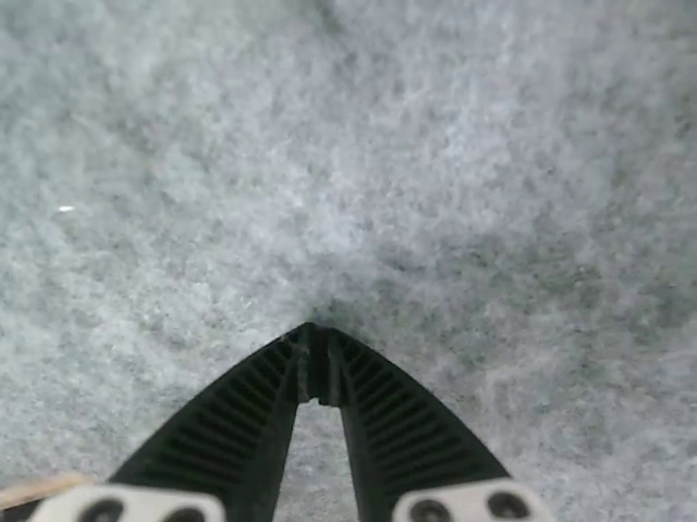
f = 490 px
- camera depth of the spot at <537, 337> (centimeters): 12.1
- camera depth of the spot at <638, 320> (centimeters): 11.9
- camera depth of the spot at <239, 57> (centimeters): 9.8
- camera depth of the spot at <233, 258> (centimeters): 11.6
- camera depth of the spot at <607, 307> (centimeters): 11.8
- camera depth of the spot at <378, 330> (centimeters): 12.2
